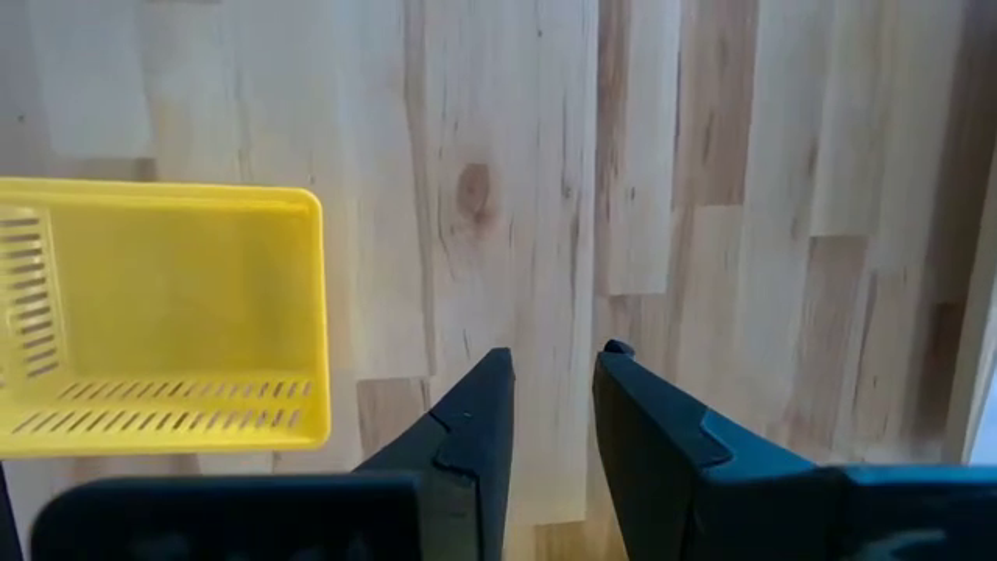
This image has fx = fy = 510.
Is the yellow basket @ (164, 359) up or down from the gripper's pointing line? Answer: It's down.
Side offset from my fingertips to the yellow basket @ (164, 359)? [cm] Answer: About 18.9cm left.
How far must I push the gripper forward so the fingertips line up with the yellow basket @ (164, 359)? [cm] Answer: I'd say 13.3cm.
